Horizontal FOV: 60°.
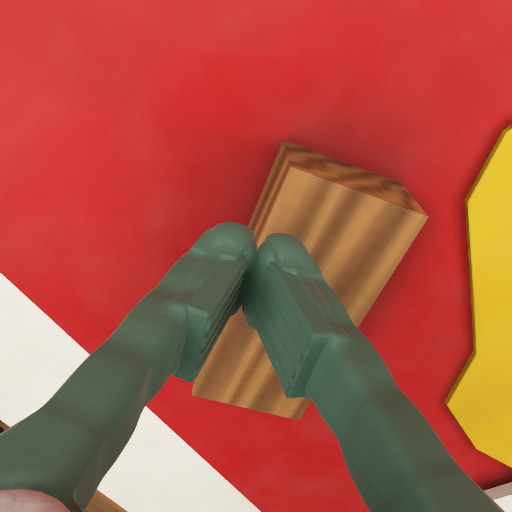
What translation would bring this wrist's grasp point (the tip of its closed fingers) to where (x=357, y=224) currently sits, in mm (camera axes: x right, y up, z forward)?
(43, 16, 41)

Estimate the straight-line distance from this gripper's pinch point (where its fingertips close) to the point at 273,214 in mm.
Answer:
44

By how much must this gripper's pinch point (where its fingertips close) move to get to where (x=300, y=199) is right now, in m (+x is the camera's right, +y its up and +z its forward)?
(0.019, 0.025, 0.035)

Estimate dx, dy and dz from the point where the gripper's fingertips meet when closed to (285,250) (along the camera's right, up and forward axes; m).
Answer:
(0.010, 0.005, -0.016)

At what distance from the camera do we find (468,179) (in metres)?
0.205

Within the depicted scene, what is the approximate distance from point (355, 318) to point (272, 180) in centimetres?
7.3

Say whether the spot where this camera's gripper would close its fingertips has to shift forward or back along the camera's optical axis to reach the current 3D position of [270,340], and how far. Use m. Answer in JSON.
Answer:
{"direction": "back", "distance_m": 0.018}

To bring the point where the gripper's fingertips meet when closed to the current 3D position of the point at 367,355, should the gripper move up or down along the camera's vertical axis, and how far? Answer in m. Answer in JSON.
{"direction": "down", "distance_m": 0.019}

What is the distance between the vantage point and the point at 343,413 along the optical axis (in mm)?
95

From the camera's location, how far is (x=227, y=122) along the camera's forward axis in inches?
7.44

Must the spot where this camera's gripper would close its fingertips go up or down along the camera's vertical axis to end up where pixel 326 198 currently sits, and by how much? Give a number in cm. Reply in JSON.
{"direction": "up", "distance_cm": 2.6}

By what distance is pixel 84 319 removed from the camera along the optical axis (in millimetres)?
243

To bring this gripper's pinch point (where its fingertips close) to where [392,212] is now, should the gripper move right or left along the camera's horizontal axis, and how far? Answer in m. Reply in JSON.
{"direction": "right", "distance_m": 0.056}

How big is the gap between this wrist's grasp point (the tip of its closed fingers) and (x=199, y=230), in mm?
85

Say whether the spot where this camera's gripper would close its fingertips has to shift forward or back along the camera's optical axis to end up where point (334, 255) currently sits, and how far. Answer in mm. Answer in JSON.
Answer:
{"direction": "forward", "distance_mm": 48}

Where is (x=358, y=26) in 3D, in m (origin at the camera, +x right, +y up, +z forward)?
(0.040, 0.089, 0.171)

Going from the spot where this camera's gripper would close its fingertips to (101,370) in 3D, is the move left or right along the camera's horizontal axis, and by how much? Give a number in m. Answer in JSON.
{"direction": "left", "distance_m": 0.024}

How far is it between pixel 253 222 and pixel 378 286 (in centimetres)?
6.3

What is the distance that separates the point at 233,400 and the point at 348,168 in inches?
5.11

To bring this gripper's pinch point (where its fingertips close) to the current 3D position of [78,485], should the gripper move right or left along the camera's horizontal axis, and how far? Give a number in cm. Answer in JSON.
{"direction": "left", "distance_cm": 2.3}
